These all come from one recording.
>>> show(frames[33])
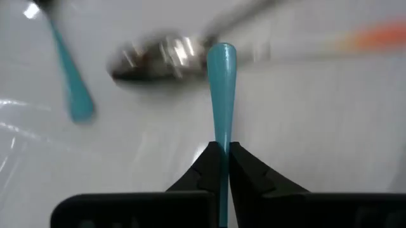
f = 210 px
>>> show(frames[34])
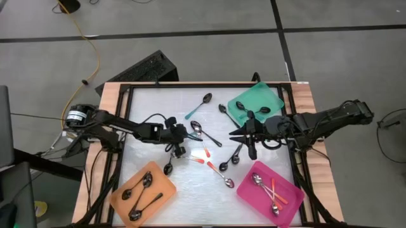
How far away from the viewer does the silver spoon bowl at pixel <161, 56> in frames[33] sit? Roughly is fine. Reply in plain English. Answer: About 139mm.
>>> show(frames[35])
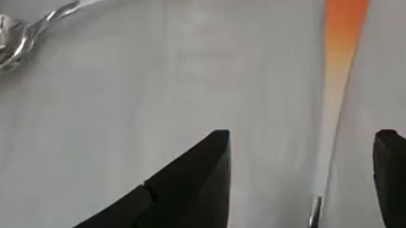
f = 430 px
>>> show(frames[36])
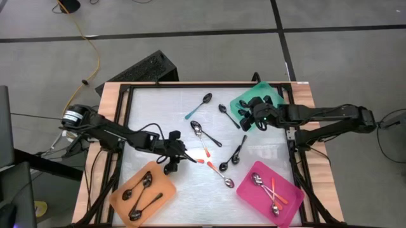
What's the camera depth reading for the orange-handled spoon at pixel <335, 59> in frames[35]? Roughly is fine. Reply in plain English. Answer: Around 156mm.
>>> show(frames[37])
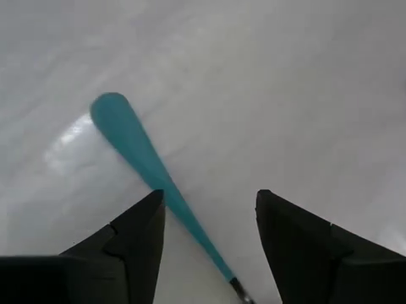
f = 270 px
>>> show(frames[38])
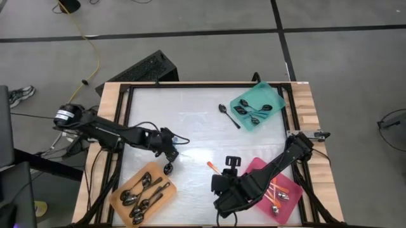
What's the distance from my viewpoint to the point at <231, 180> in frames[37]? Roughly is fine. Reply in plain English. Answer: Somewhere near 151mm.
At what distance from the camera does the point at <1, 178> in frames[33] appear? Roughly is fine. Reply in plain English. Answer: The depth is 150mm.
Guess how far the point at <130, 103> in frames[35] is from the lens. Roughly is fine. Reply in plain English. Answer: 168mm or so.
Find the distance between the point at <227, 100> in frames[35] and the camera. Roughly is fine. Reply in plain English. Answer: It's roughly 160mm from the lens.
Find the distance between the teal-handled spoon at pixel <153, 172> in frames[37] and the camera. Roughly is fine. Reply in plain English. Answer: Roughly 137mm.
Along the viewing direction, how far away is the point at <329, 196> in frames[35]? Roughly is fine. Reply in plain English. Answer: Looks like 143mm.
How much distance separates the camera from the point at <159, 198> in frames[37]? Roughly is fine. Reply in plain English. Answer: 96mm or so.
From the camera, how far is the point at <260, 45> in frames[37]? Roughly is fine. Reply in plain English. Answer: 168mm.
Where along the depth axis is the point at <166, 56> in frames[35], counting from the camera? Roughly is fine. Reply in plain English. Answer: Roughly 171mm from the viewpoint.
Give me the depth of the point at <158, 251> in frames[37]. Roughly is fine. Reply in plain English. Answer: That's 90mm.
